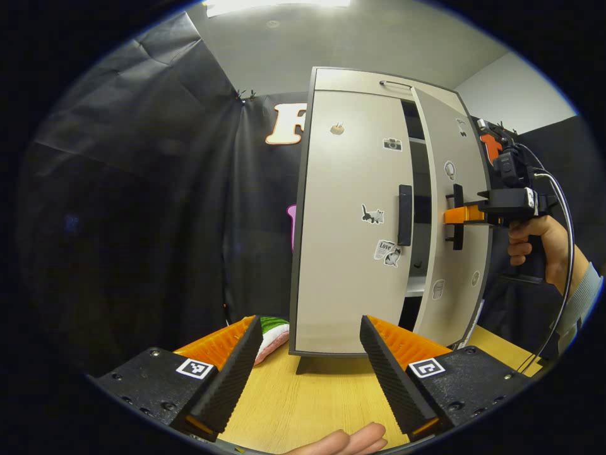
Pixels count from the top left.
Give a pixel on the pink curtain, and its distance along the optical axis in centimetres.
I can't spot any pink curtain.

At which pixel can you see the cabinet, and how far away, in centimetres?
column 343, row 221, 41.6 centimetres

